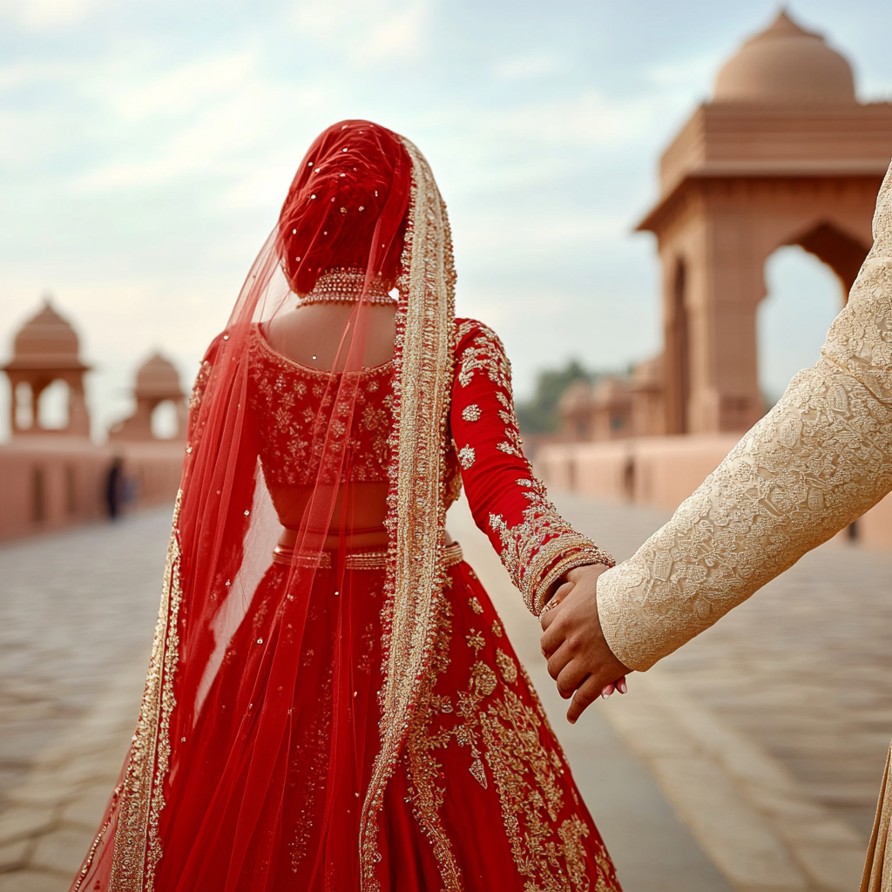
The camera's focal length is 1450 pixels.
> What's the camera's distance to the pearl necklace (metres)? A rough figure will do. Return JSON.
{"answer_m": 2.2}
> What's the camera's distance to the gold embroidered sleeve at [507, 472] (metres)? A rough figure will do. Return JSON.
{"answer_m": 1.9}
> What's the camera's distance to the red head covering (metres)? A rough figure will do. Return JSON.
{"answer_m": 2.1}
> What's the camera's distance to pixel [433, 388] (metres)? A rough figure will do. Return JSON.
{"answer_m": 2.0}
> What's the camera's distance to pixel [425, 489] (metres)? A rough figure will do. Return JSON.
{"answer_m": 2.1}
